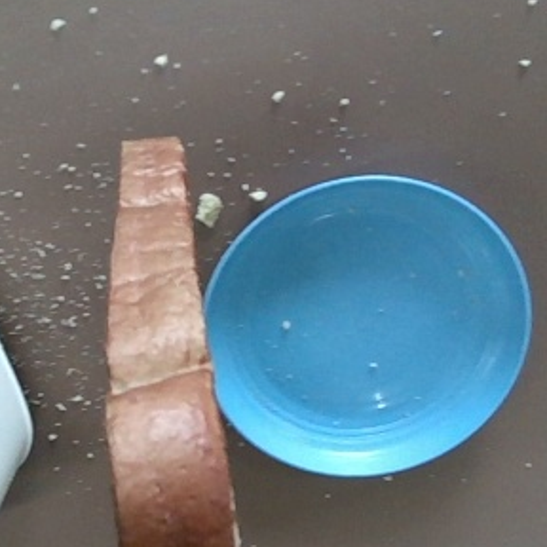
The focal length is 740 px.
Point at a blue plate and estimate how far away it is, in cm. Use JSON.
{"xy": [369, 308], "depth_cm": 45.1}
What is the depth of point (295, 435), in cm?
48.1
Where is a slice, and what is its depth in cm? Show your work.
Position in the image: (179, 542)
Edges: (109, 445), (222, 433)
Size in the image = √((222 - 109)² + (445 - 433)²) = 114 px
True size ≈ 1.7 cm
Depth = focal length × true size / size in the image = 740 × 1.7 / 114 = 11.0 cm
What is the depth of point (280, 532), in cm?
52.6
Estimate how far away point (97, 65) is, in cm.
39.8
